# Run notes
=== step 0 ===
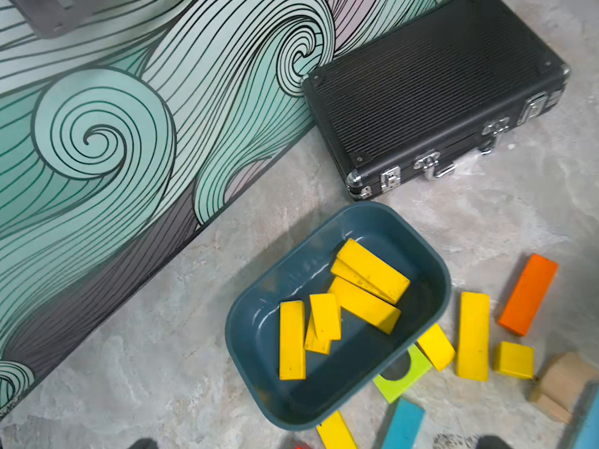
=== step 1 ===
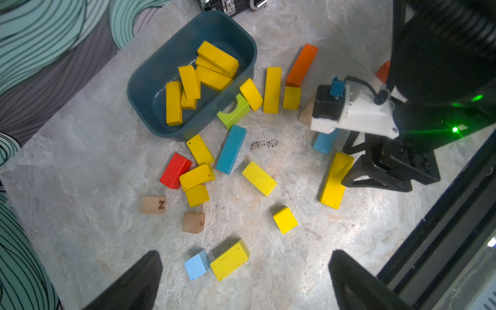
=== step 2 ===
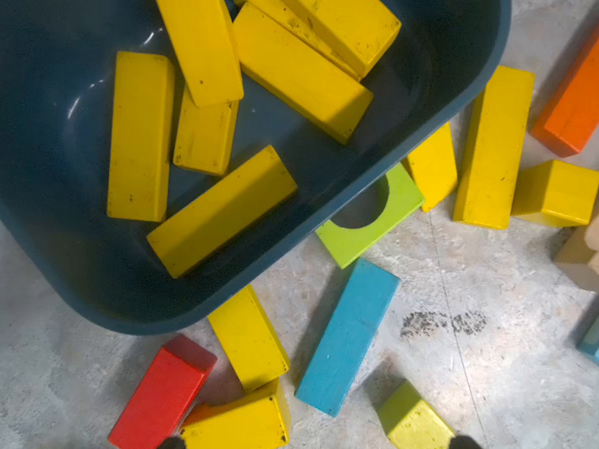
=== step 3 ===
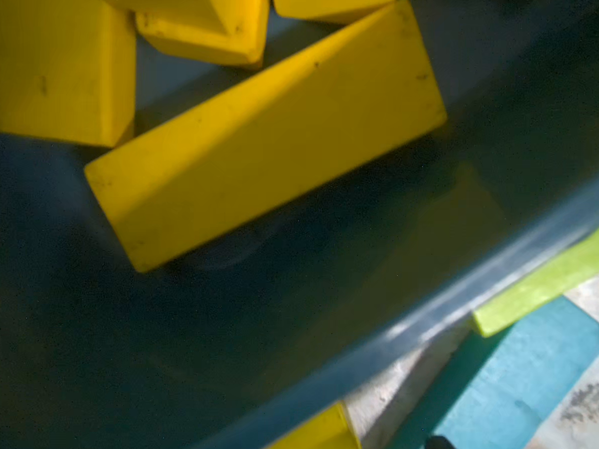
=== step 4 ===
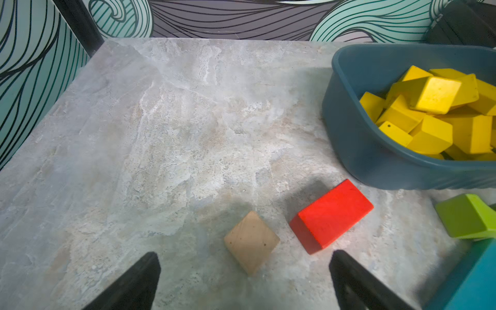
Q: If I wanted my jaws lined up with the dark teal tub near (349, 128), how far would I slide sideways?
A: Probably 9.6 cm right.
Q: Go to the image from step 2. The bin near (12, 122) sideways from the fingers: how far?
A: 15.6 cm left.
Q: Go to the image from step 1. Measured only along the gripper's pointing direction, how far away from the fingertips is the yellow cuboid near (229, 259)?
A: About 11.6 cm along the axis.
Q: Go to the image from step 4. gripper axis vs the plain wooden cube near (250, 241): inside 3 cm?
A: yes
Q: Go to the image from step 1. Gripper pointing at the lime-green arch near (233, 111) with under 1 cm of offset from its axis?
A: no
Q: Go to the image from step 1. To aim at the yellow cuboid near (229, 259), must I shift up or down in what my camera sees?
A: Down, in the camera frame.
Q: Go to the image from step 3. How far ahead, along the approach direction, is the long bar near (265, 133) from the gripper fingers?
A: I'd say 3.1 cm.
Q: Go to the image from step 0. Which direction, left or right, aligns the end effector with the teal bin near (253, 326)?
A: Looks like left.
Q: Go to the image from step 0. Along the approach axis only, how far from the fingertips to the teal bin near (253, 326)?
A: Approx. 28.4 cm.
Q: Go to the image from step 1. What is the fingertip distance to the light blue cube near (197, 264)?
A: Around 23.2 cm to the light blue cube near (197, 264).
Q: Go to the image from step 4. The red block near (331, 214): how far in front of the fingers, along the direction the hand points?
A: About 3.5 cm along the axis.
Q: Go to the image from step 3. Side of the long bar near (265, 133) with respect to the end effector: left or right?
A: That's left.
